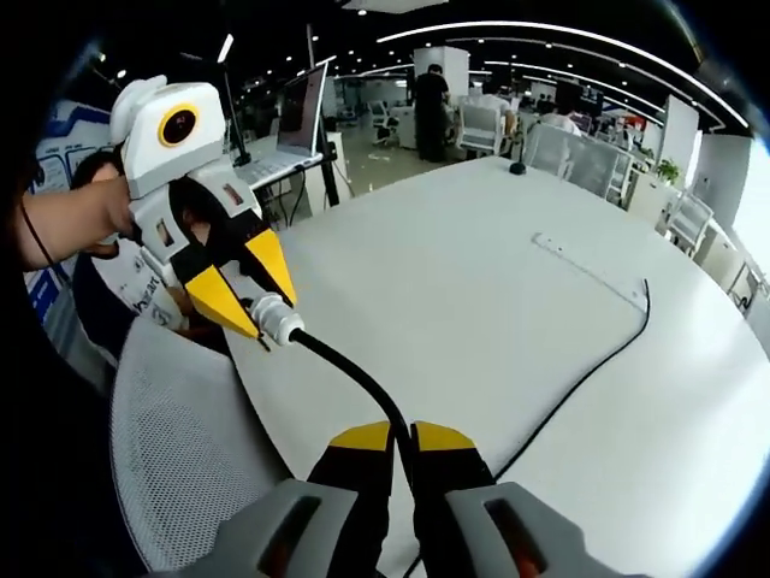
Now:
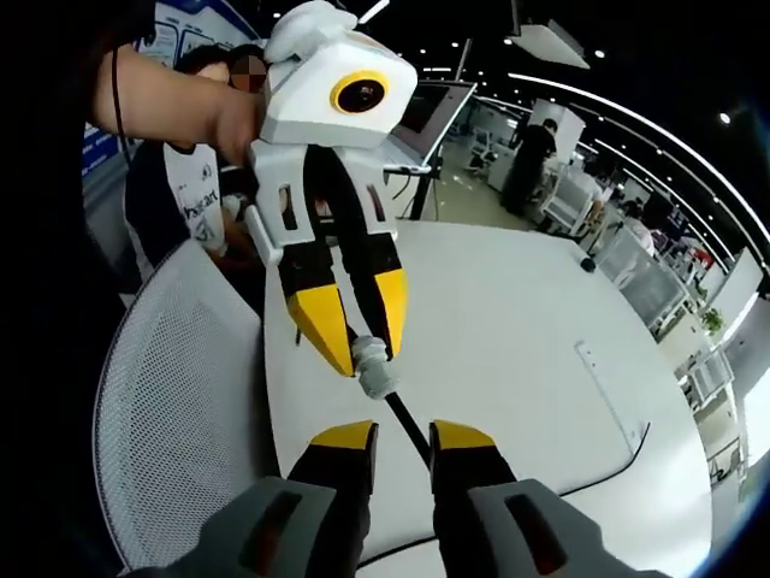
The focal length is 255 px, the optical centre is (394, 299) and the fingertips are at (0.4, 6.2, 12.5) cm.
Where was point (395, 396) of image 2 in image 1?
[302, 333]
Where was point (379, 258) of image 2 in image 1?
[246, 231]
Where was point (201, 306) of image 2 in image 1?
[170, 367]
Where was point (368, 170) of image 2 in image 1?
[220, 175]
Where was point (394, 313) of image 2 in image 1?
[276, 268]
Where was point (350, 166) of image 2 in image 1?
[204, 180]
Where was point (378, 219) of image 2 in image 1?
[237, 204]
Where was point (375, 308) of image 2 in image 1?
[258, 270]
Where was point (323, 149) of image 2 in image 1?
[180, 180]
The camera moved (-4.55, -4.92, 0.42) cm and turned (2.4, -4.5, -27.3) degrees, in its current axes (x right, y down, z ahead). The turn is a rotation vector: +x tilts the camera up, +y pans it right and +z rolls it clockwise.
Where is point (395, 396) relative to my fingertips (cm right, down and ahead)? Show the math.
Same point in image 1: (302, 333)
Lens distortion: small
With the camera's turn undone = (302, 333) rotated by (-2.4, 4.5, 27.3) degrees = (316, 302)
Disparity in y = 302 - 396 = -94 px
Pixels from centre = 302 - 299 = 3 px
Depth = (focal length * move down - pixels from centre * move ahead) / disparity = (255 * (-4.92) - 3 * 0.42) / (-94) = (-1254.6 - 1.26) / (-94) = -1255.86 / (-94) = 13.4 cm
Right of the camera ≈ 0.1 cm
Down from the camera ≈ 5.3 cm
From the fingertips = (right, down, depth) - fingertips = (0.1, 5.3, 13.4) - (0.4, 6.2, 12.5) = (-0.3, -0.9, 0.9) cm
Between the fingers? maybe
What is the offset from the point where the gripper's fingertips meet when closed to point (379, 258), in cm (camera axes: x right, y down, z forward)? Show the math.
Same point in image 1: (246, 231)
Lens distortion: too large to triangulate
Estimated depth ≈ 13.8 cm
Right of the camera = (x - centre x) * depth / focal length = (379 - 394) * 13.8 / 255 = -0.8 cm
Down from the camera = (y - centre y) * depth / focal length = (258 - 299) * 13.8 / 255 = -2.2 cm
From the fingertips = (right, down, depth) - fingertips = (-0.8, -2.2, 13.8) - (0.4, 6.2, 12.5) = (-1.2, -8.4, 1.3) cm
Between the fingers? no
